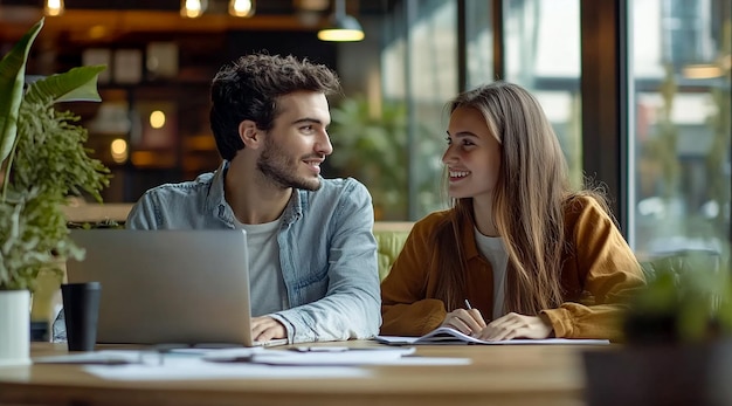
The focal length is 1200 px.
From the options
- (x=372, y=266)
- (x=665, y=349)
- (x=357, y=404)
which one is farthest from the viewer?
(x=372, y=266)

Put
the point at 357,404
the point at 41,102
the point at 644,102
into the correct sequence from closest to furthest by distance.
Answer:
1. the point at 357,404
2. the point at 41,102
3. the point at 644,102

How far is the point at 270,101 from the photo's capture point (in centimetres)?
297

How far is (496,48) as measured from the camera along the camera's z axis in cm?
543

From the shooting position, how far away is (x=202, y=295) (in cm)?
209

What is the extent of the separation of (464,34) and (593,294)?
3409 millimetres

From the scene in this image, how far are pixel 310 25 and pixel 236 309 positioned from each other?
8.09 metres

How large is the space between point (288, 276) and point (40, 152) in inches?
34.4

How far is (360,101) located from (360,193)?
7.47m

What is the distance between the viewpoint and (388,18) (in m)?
10.3

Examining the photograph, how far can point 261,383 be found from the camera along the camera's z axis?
1497mm

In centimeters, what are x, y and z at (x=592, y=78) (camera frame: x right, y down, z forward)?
(72, -39, 383)

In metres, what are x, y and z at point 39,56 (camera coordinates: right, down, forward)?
(-2.56, -1.14, 9.41)

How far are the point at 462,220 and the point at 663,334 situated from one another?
1.88 metres

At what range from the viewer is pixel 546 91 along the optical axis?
17.8ft

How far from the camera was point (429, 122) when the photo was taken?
9.23 meters

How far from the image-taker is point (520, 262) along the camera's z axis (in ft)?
9.32

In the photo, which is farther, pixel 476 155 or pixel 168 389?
pixel 476 155

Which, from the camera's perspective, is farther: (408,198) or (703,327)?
(408,198)

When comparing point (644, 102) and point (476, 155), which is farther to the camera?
point (644, 102)

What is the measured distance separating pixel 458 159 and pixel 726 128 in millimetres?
728

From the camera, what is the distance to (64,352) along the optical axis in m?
2.01

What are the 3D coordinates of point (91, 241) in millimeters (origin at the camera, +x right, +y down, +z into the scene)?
(-486, 68, 2135)
